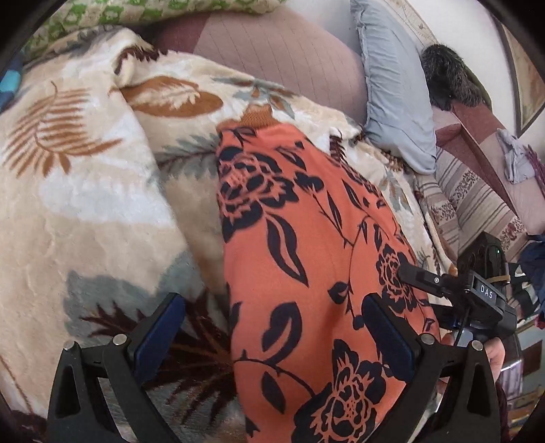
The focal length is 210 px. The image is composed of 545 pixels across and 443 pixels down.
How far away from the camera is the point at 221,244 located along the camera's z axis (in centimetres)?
14.6

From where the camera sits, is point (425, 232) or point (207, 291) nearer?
point (207, 291)

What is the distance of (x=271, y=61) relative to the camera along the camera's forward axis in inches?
13.08

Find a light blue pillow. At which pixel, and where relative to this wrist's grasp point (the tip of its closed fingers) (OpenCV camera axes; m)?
(395, 102), offset (0.294, -0.347, 0.227)

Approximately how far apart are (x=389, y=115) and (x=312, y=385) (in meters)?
0.526

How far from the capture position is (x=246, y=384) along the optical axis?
0.247ft

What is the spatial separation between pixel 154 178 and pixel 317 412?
16.9 cm

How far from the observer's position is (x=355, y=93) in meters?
0.418

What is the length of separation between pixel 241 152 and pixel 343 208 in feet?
0.280

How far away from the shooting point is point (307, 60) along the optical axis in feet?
1.126

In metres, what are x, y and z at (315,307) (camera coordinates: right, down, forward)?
(0.021, 0.035, 0.094)

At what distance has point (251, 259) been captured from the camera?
0.330 feet

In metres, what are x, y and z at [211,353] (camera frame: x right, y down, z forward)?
(-0.036, 0.070, 0.105)

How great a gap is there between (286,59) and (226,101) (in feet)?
0.754

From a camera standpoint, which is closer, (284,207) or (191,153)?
(284,207)

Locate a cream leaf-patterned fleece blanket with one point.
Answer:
(75, 204)

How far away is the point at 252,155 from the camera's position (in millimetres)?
137

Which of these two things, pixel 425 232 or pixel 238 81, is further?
pixel 425 232

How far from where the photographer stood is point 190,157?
0.560 feet

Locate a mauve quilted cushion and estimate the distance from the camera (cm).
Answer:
[283,58], 33.0 cm
